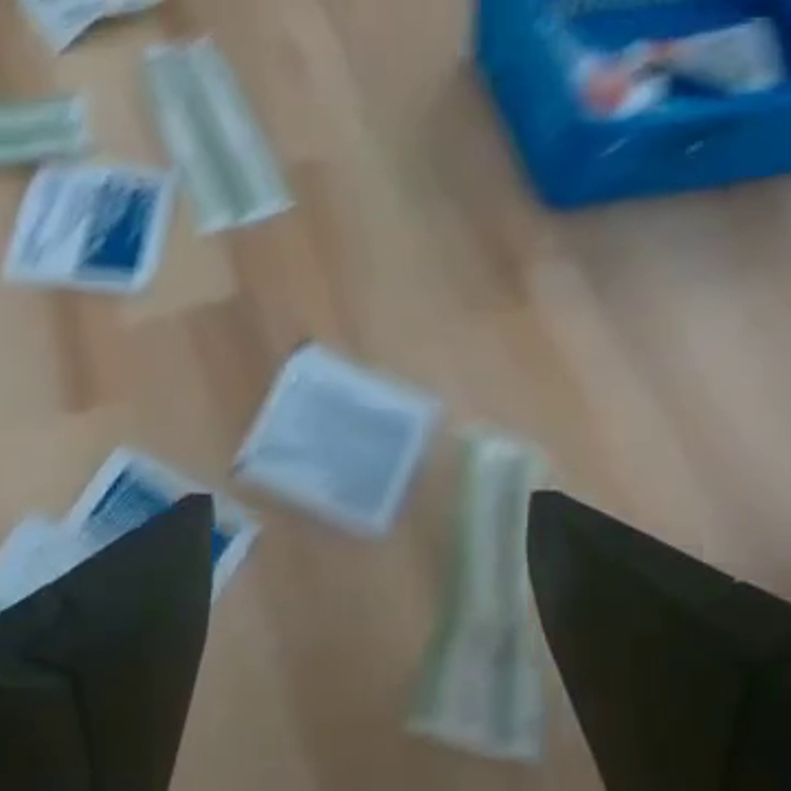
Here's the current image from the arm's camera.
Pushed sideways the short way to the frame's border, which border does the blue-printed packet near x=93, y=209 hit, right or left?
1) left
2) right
1
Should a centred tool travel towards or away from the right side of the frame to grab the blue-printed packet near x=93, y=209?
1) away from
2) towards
1
